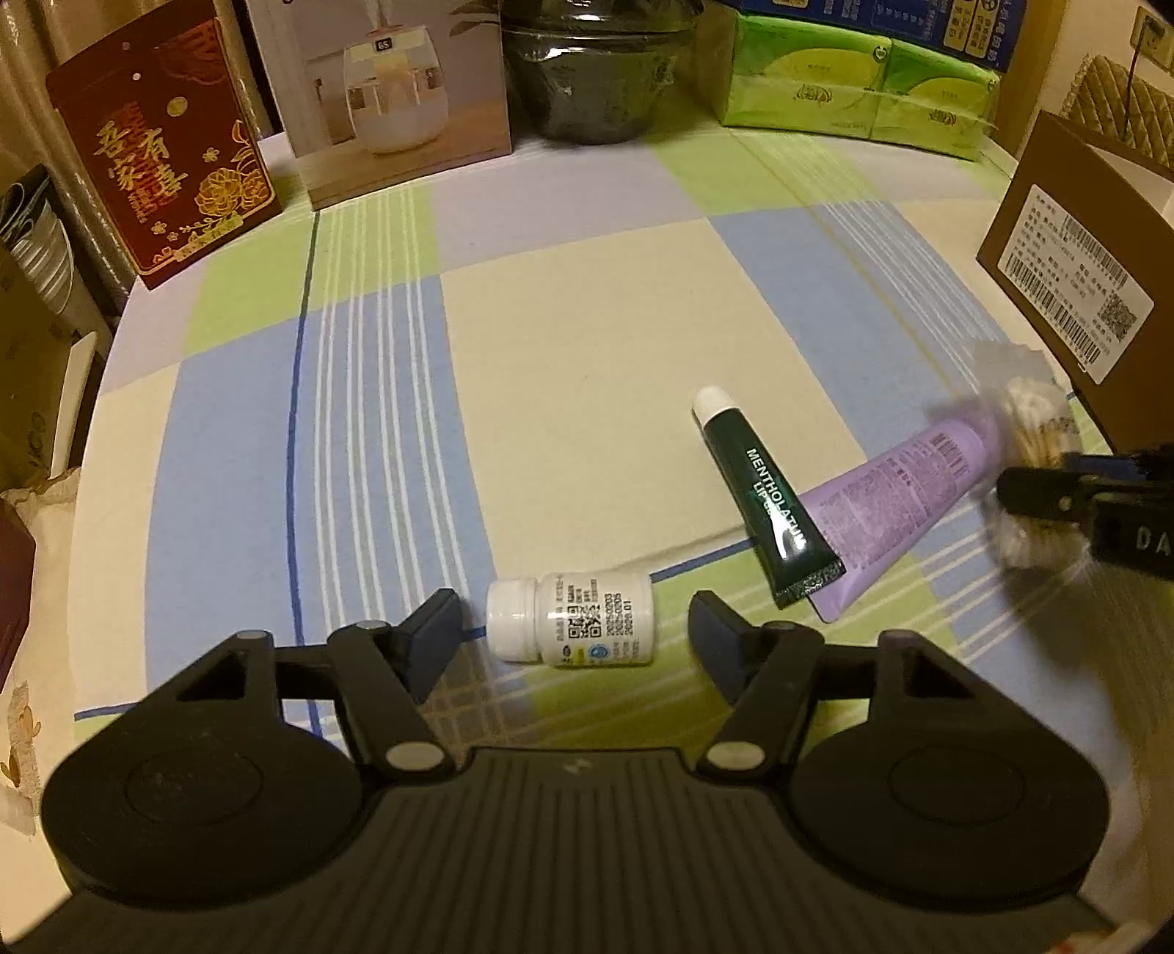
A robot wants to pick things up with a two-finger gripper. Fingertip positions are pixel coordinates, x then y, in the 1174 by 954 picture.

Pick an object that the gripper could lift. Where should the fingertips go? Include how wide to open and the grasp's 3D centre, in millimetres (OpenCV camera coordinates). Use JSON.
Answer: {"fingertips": [[570, 702], [574, 549]], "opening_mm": 47, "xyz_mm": [-1, 45, 154]}

